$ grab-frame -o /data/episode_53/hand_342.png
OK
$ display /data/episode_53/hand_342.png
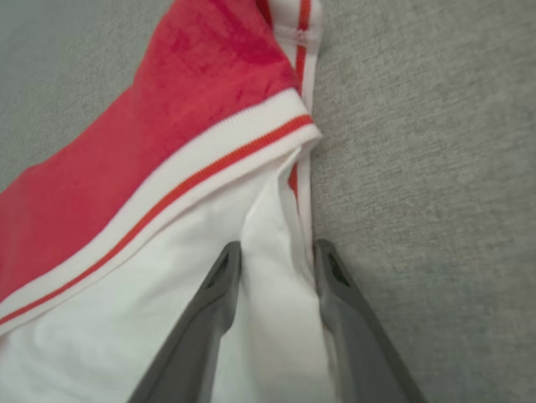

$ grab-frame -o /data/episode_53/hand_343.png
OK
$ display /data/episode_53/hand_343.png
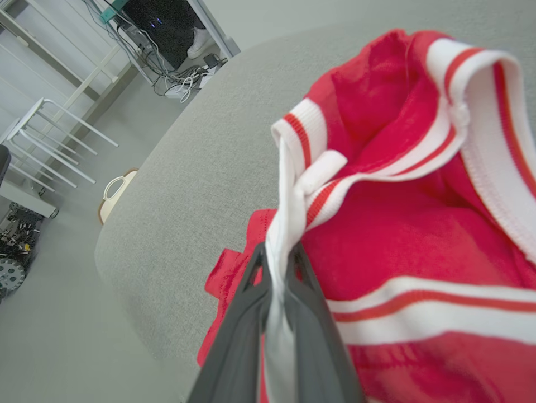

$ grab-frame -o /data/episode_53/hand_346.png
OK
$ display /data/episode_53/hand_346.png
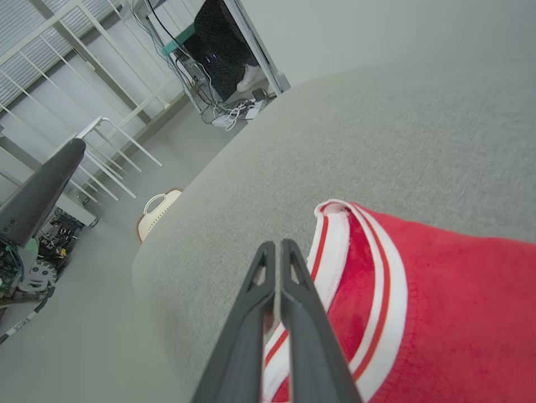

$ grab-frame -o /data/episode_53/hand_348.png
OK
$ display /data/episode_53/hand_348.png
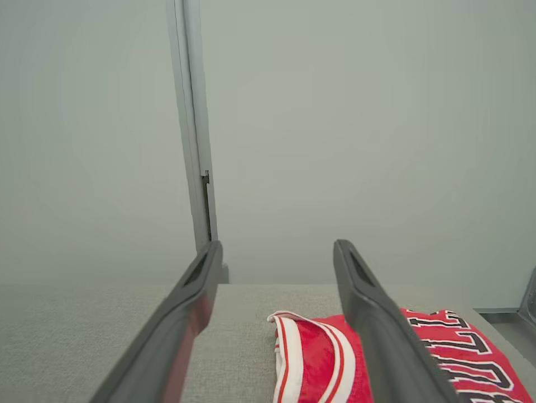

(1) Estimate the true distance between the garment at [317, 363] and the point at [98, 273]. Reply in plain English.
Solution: The distance is about 0.781m.
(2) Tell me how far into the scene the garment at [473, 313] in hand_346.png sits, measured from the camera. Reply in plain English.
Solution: The camera is 0.127m from the garment at [473, 313] in hand_346.png.
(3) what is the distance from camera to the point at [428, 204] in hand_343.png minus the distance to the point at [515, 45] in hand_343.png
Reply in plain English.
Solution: That's about -0.062m.
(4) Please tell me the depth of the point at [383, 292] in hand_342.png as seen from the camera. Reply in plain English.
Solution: Its depth is about 0.076m.
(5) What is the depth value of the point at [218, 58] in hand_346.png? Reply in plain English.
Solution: It's about 1.836m away.
